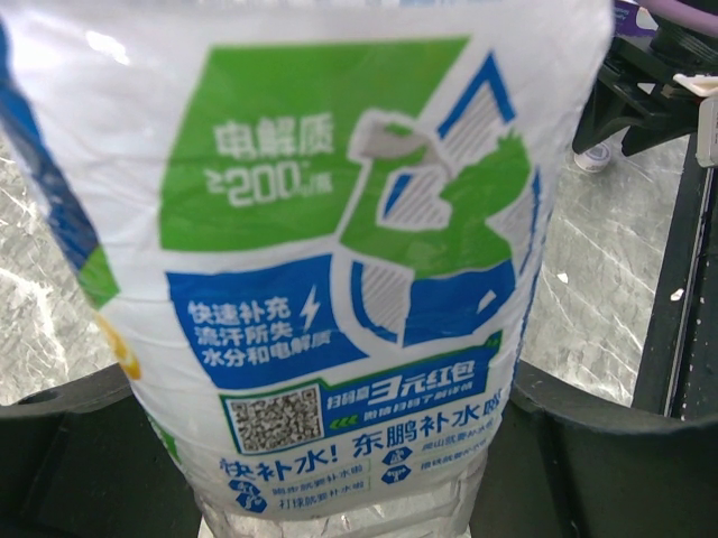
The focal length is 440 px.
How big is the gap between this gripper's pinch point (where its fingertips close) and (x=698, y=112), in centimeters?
31.8

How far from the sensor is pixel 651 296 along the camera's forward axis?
354 mm

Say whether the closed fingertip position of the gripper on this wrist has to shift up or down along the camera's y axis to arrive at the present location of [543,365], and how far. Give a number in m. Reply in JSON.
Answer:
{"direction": "down", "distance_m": 0.053}

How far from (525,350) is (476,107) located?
0.317 meters

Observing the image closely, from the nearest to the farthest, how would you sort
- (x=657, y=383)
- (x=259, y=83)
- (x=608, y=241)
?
(x=259, y=83)
(x=657, y=383)
(x=608, y=241)

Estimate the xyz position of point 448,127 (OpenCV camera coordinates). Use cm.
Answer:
(1.0, -1.6, 4.8)

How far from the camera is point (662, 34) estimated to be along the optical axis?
29.3cm

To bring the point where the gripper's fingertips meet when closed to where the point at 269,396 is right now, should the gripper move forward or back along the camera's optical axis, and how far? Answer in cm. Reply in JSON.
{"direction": "back", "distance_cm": 9.0}

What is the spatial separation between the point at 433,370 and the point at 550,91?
3.9 centimetres

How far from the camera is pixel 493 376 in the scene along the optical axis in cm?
6.7

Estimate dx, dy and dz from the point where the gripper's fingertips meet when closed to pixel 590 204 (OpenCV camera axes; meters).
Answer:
(0.217, -0.079, 0.245)

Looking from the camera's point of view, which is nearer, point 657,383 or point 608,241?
point 657,383

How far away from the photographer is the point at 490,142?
5.0 centimetres

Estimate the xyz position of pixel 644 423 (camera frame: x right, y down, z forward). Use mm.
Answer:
(41, 22, 62)

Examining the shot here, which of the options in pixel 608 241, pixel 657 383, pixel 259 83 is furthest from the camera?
pixel 608 241

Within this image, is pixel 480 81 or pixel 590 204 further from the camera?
pixel 590 204

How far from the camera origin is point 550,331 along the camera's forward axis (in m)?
0.340

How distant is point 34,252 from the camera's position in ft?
1.187

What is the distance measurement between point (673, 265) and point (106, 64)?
444mm

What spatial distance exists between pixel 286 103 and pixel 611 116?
0.372 m

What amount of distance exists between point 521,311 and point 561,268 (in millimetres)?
334

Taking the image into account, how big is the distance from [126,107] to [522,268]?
0.051 m

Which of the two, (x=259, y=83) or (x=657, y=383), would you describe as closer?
(x=259, y=83)

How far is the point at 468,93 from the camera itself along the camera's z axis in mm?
46

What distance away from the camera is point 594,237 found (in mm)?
379

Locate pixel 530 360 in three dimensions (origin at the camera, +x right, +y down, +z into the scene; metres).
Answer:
(0.130, 0.067, 0.329)

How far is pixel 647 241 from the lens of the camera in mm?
378
